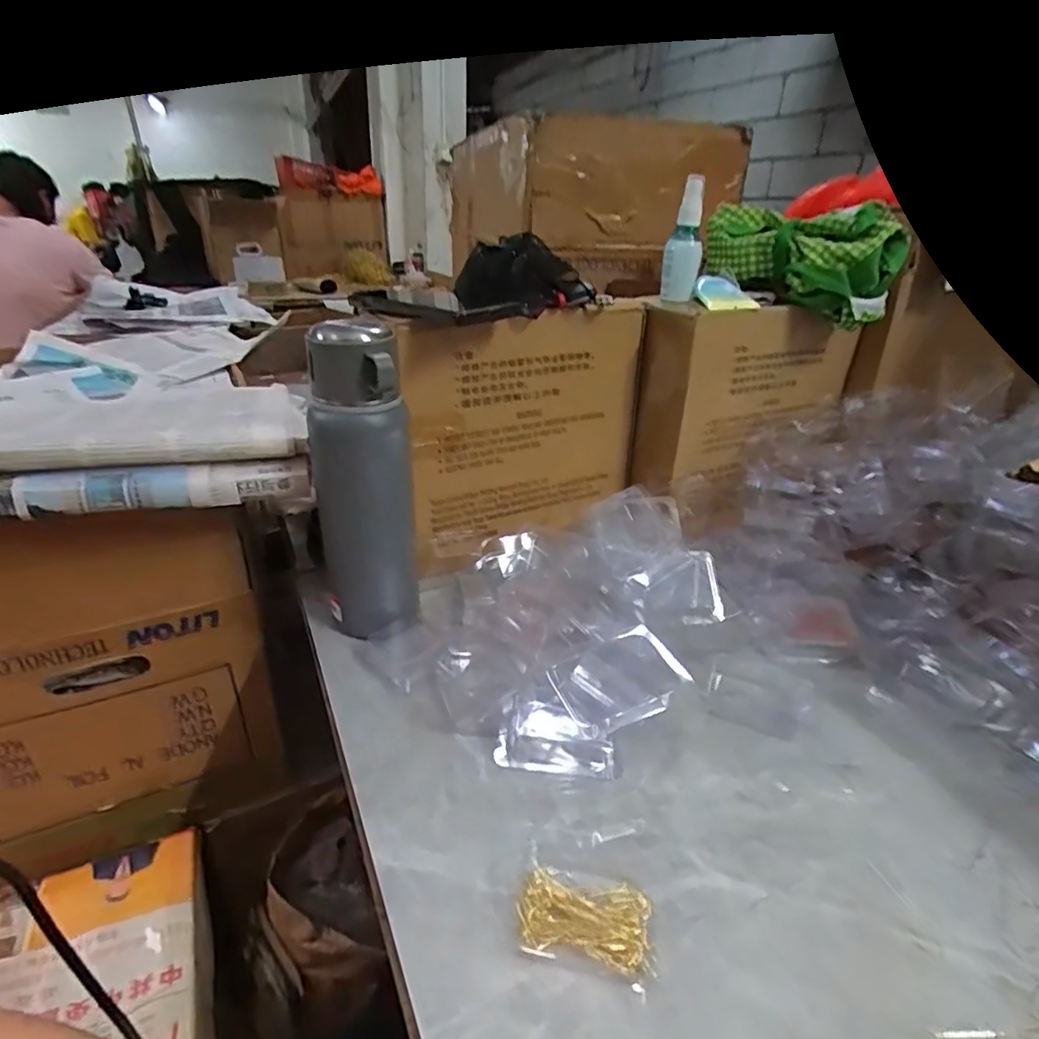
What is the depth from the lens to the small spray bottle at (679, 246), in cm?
61.2
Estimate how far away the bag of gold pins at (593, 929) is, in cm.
32.6
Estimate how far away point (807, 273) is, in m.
0.603
